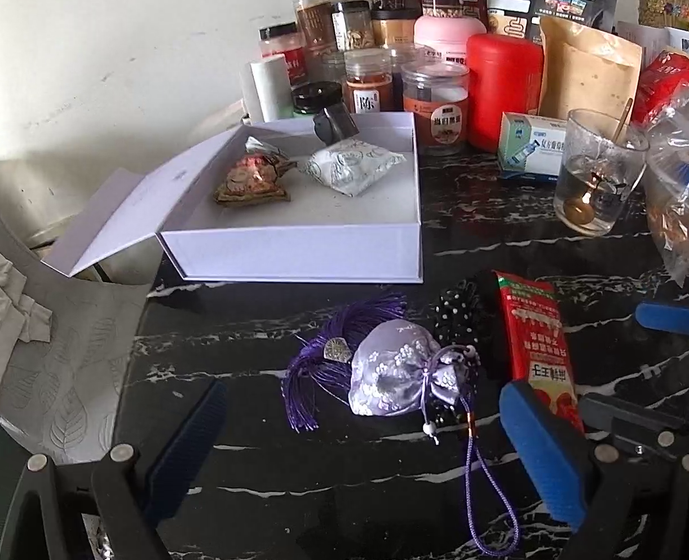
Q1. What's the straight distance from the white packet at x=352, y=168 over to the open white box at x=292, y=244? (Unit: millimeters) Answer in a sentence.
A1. They're about 125mm apart.

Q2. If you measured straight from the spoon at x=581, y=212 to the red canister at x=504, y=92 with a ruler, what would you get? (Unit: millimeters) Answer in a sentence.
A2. My estimate is 179mm.

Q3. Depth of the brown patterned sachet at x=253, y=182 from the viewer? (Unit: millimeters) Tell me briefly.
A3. Estimated at 357mm.

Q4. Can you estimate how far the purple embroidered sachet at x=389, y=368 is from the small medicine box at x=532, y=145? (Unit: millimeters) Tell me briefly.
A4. Somewhere around 309mm.

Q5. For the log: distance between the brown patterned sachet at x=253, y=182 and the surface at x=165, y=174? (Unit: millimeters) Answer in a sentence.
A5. I'd say 163mm.

